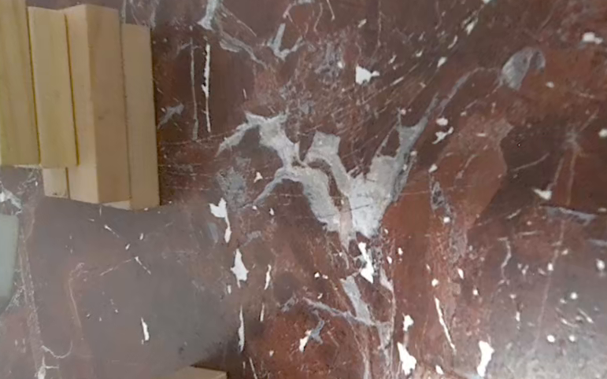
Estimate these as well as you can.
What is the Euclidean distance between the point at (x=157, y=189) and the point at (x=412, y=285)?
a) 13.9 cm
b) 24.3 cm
a) 13.9 cm
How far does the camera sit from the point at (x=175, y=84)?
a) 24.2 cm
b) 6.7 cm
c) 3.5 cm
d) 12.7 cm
a) 24.2 cm
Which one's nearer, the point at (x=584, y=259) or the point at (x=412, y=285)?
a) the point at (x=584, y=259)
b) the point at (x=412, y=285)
a) the point at (x=584, y=259)
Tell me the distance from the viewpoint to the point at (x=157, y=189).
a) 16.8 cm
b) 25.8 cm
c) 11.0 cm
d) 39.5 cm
b) 25.8 cm
